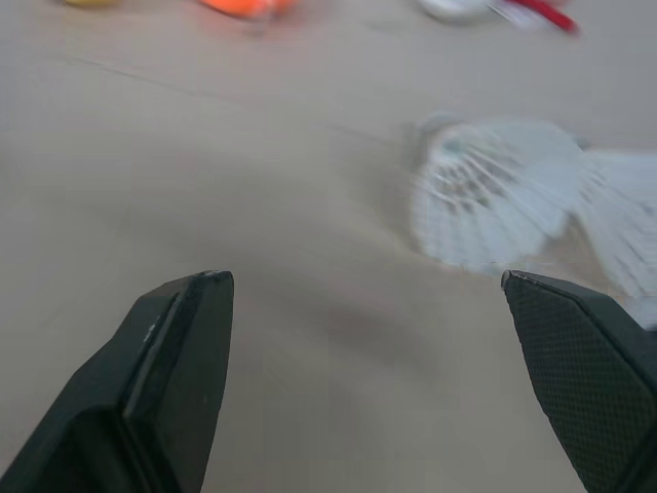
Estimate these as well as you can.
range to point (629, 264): 16.0 cm
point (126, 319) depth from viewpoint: 6.9 cm
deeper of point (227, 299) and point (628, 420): Point (227, 299)
